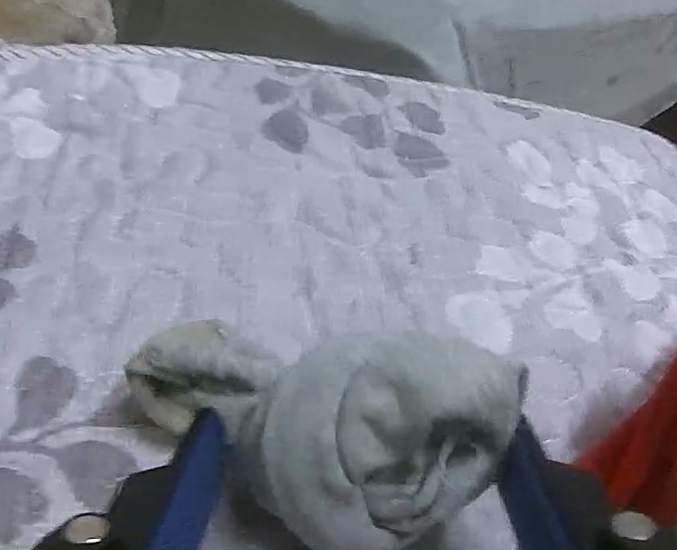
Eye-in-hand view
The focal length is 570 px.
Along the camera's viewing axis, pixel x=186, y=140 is 21.1 cm out.
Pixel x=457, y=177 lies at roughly 22.1 cm from the camera.
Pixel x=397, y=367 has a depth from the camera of 10.4 cm.
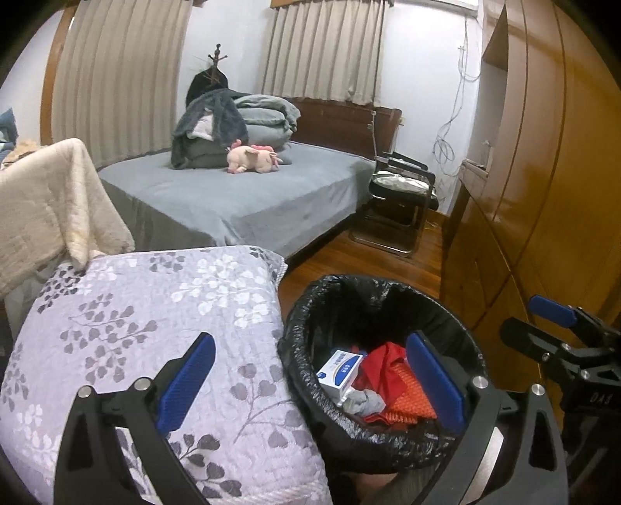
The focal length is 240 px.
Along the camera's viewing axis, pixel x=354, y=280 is 41.8 cm out.
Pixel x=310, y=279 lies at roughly 127.0 cm from the camera.
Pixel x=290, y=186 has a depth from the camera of 107.3 cm.
